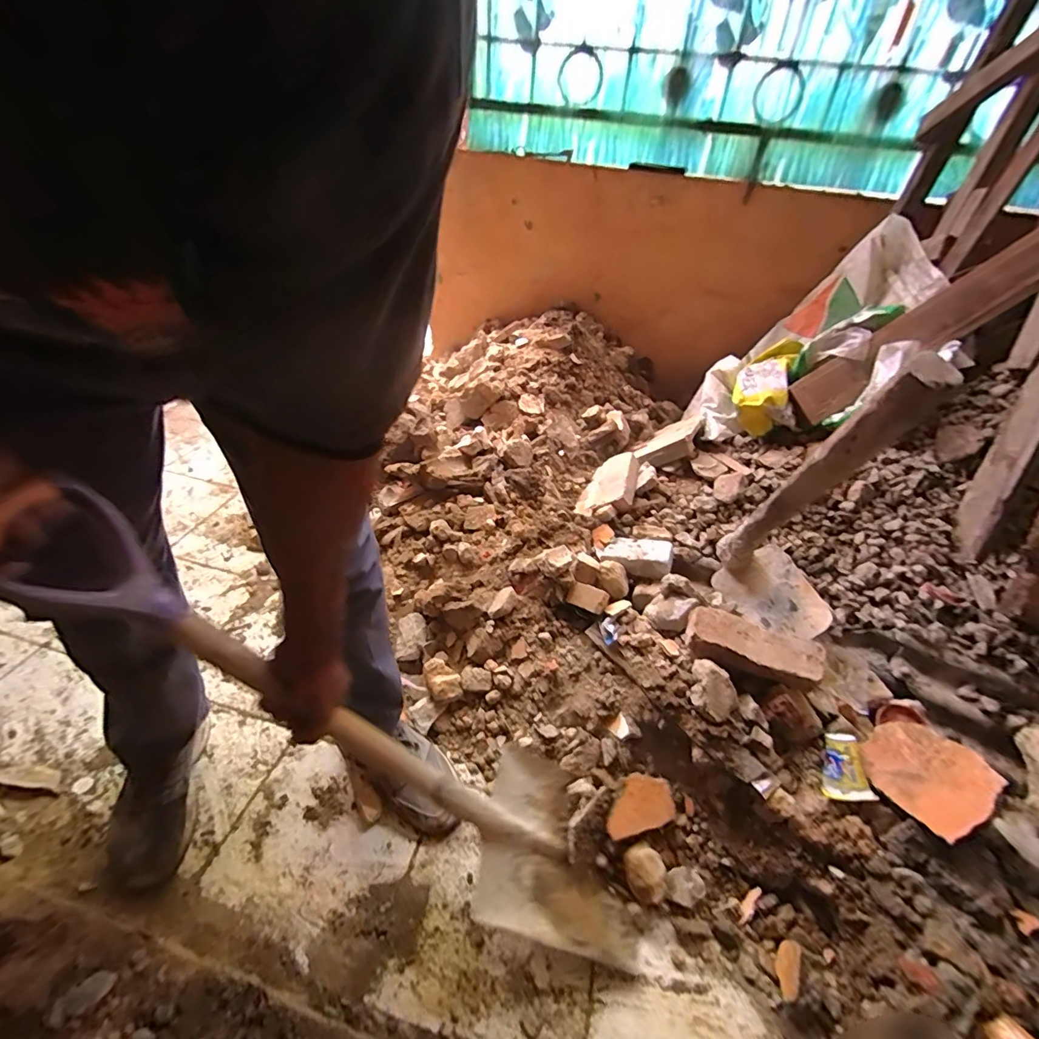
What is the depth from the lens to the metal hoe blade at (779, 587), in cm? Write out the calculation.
Edges: (753, 553), (819, 636)
Actual size across the view ≈ 20.9 cm
Apparent size = √((819 - 753)² + (636 - 553)²) = 106 px
Focal length ≈ 470 px
Distance from the camera = focal length · actual size / apparent size = 470 · 20.9 / 106 = 92.7 cm
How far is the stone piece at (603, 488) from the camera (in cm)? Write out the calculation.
Edges: (631, 451), (590, 517)
Actual size across the view ≈ 18.8 cm
Apparent size = √((631 - 590)² + (517 - 451)²) = 78 px
Distance from the camera = focal length · actual size / apparent size = 470 · 18.8 / 78 = 113.3 cm
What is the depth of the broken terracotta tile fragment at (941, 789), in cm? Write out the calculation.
Edges: (872, 731), (989, 819)
Actual size across the view ≈ 21.9 cm
Apparent size = √((989 - 872)² + (819 - 731)²) = 146 px
Distance from the camera = focal length · actual size / apparent size = 470 · 21.9 / 146 = 70.5 cm
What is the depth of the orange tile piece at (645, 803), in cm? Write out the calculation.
Edges: (609, 812), (675, 812)
Actual size across the view ≈ 10.6 cm
Apparent size = 675 - 609 = 66 px
Distance from the camera = focal length · actual size / apparent size = 470 · 10.6 / 66 = 75.5 cm
